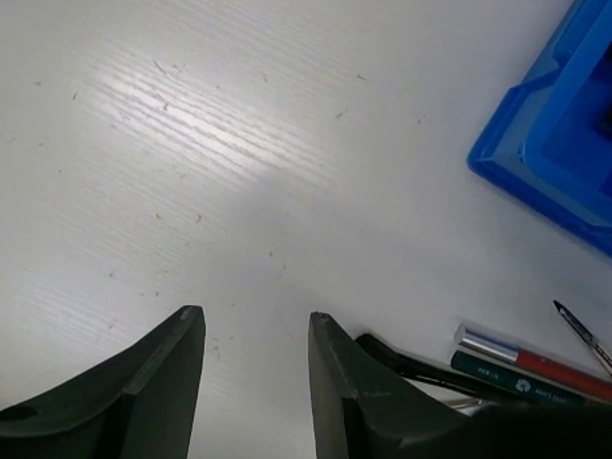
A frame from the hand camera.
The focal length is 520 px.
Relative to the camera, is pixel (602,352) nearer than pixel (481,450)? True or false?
False
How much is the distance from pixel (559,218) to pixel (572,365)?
Approx. 10.4 cm
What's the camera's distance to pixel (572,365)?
Approx. 36.3 cm
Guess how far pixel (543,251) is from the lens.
Approx. 35.4 cm
